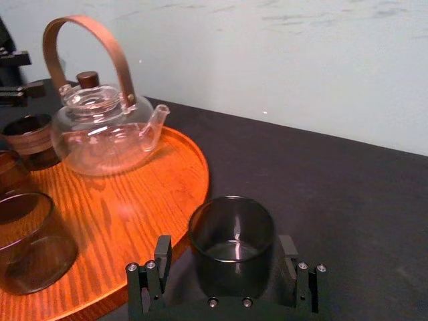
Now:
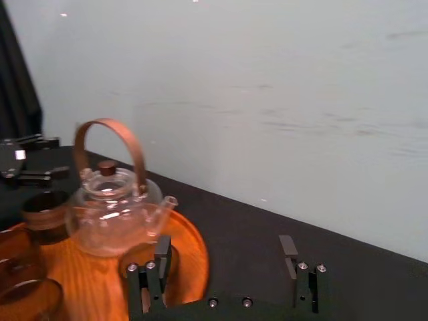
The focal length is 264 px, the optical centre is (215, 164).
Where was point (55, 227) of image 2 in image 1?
[43, 150]
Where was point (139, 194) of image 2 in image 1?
[127, 106]
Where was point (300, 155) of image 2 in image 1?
[306, 53]
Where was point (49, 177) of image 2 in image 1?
[22, 93]
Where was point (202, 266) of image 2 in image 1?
[203, 178]
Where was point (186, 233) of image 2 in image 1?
[184, 148]
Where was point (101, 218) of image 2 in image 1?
[89, 134]
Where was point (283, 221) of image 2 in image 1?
[287, 131]
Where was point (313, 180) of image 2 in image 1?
[321, 81]
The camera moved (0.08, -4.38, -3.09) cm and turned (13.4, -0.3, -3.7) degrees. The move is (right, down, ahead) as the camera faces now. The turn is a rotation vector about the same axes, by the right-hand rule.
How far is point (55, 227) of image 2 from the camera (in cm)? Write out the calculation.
In image 1: (43, 150)
Lens distortion: small
With the camera's turn undone = (43, 150) rotated by (-13.4, 0.3, 3.7) degrees = (42, 201)
Parallax in y = 201 - 227 = -26 px
Pixels from centre = 201 - 164 = 37 px
Depth = (focal length × move down - pixels from centre × move ahead) / parallax = (264 × (-4.38) - 37 × (-3.09)) / (-26) = (-1156.32 - (-114.33)) / (-26) = -1041.99 / (-26) = 40.1 cm
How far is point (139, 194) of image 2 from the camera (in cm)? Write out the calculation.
In image 1: (127, 106)
Lens distortion: small
With the camera's turn undone = (127, 106) rotated by (-13.4, 0.3, 3.7) degrees = (133, 163)
Parallax in y = 163 - 194 = -31 px
Pixels from centre = 163 - 164 = -1 px
Depth = (focal length × move down - pixels from centre × move ahead) / parallax = (264 × (-4.38) - (-1) × (-3.09)) / (-31) = (-1156.32 - 3.09) / (-31) = -1159.41 / (-31) = 37.4 cm
